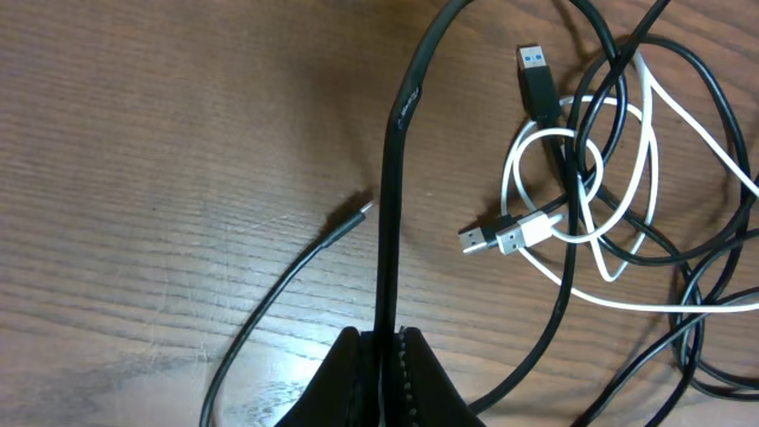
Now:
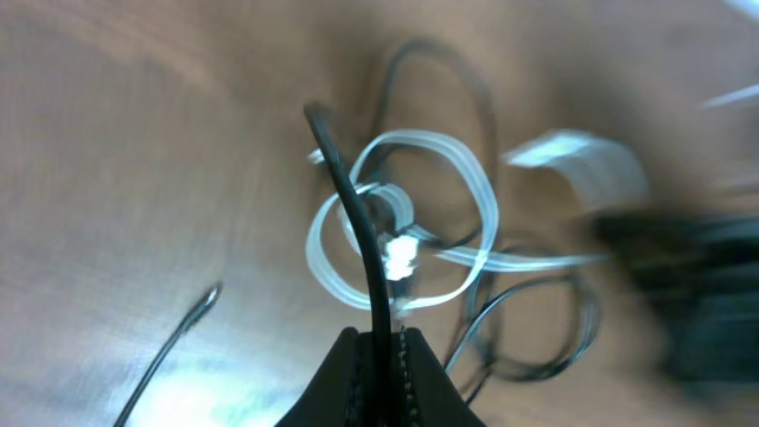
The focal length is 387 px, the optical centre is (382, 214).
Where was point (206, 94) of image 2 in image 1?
out of view
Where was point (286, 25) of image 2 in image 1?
out of view
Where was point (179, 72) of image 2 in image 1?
out of view
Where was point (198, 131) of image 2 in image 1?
[120, 17]
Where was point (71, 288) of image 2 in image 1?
[8, 277]
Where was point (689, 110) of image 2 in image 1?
out of view
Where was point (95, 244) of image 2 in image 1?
[20, 214]
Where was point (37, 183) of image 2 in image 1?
out of view
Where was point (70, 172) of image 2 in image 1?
out of view
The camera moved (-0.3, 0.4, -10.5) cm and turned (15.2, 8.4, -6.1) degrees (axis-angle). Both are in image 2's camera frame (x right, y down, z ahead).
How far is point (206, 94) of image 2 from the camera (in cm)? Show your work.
In image 1: out of view, so can't triangulate
Depth by eye ≈ 28.5 cm
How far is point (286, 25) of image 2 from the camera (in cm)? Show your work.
In image 1: out of view, so can't triangulate
Depth by eye ≈ 31.0 cm
